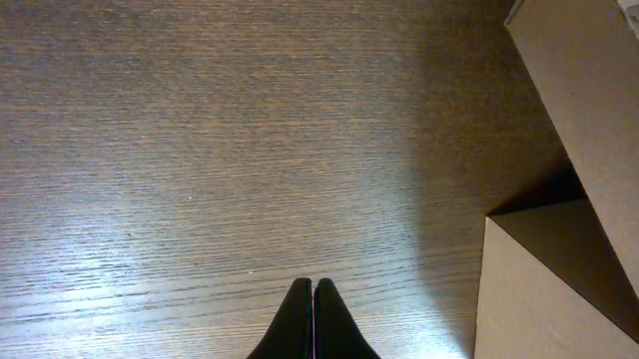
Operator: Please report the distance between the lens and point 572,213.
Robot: 7 inches
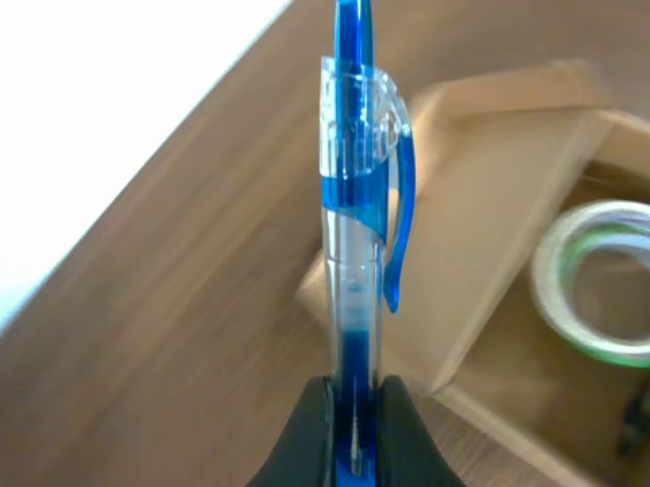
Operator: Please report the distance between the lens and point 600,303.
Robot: 12 inches
